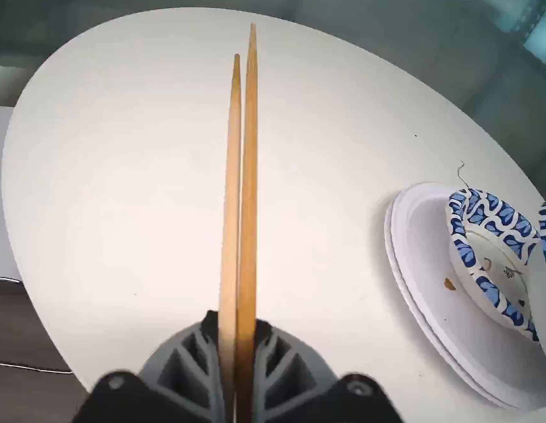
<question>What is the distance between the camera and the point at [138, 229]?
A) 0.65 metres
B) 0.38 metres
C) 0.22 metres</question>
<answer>C)</answer>
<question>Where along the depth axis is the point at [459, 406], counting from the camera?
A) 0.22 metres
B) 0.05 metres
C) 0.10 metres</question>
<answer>A)</answer>
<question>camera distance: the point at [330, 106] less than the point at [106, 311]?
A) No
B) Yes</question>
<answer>A)</answer>
